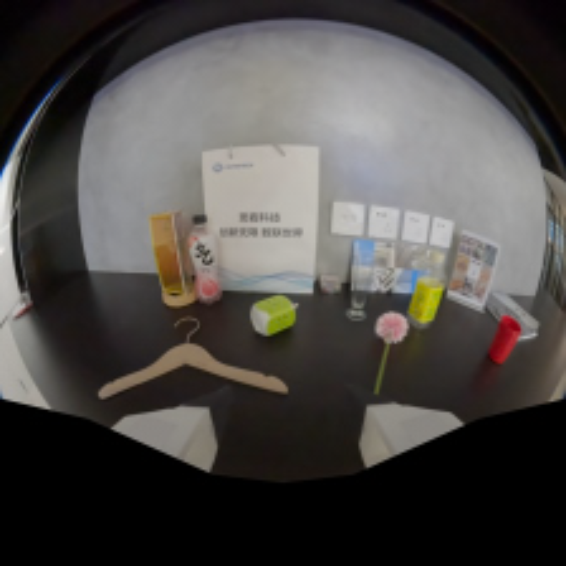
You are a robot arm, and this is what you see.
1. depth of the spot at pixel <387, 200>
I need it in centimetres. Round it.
roughly 51cm
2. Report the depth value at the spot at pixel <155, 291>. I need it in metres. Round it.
roughly 0.55m
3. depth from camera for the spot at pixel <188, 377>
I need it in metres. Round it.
roughly 0.30m
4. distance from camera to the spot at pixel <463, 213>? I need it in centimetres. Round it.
roughly 47cm
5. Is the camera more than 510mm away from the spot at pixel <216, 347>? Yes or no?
no
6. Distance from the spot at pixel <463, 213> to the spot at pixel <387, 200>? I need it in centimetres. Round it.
roughly 28cm
